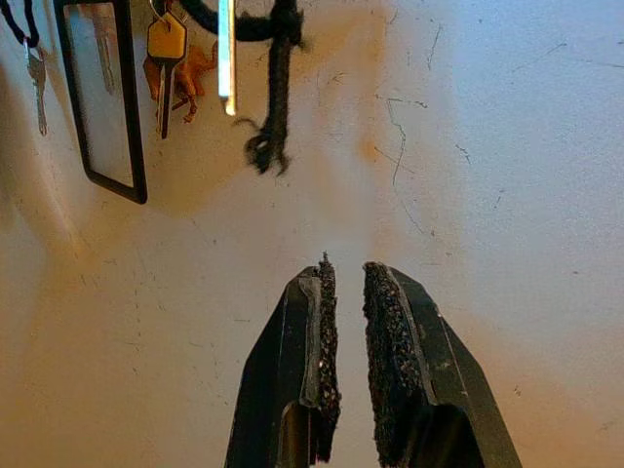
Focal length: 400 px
Taking depth into account, the spot at pixel x=541, y=27 and the spot at pixel x=152, y=267 are 0.210 meters apart.
The segment joining the spot at pixel x=308, y=285 and the spot at pixel x=305, y=372 has a length of 0.025 meters.
The distance from the camera to the spot at pixel x=158, y=51 is 0.155 meters.
The picture puts the spot at pixel x=308, y=285 at a depth of 0.093 meters.
The distance from the camera to the spot at pixel x=152, y=267 is 0.226 meters.
The picture puts the spot at pixel x=541, y=27 at a depth of 0.115 meters.
The camera is separated from the spot at pixel x=139, y=153 by 0.187 meters.
The real-world distance between the spot at pixel x=527, y=331 and the spot at pixel x=158, y=51 is approximately 0.177 meters.
